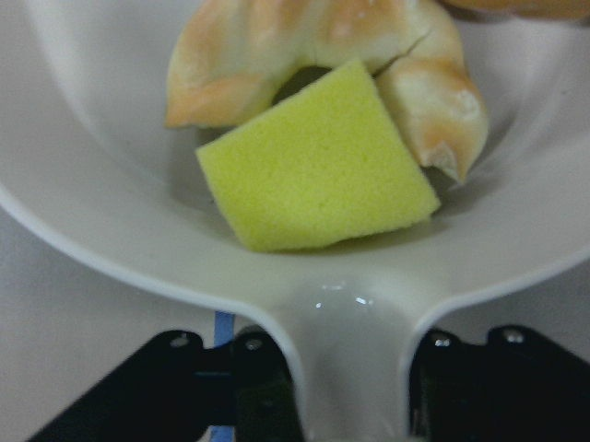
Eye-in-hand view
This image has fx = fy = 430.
Q: Which is nearer to us in this shot, the spot at column 526, row 361 or the spot at column 147, row 36?
A: the spot at column 526, row 361
Q: How far into the scene is the spot at column 555, row 87, counting from the camera, in inches?
A: 6.3 inches
Q: Looking at this photo, what's the depth of the spot at column 260, row 121, in inches?
A: 5.0 inches
Q: When you look at this photo, can you tell me which of the two, the spot at column 268, row 105 or the spot at column 123, row 408, is positioned farther away from the camera that took it?
A: the spot at column 268, row 105
Q: Tell me how far into the scene the spot at column 150, row 240 sits, measured from the camera. Measure in inches.
A: 5.2 inches
Q: Find the distance between the spot at column 555, row 87 and the spot at column 268, row 105. Measure in inches.
A: 4.3 inches
Q: What's the length of the vector from the spot at column 147, row 36 to the spot at column 150, row 240, in inches?
A: 3.2 inches
